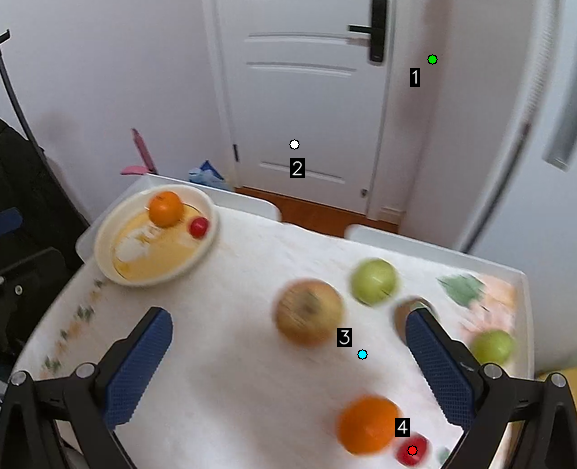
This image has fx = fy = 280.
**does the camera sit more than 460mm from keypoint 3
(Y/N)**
N

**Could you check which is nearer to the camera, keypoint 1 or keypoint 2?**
Keypoint 1

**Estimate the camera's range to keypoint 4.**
Approximately 178mm

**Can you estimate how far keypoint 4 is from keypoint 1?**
Approximately 1081mm

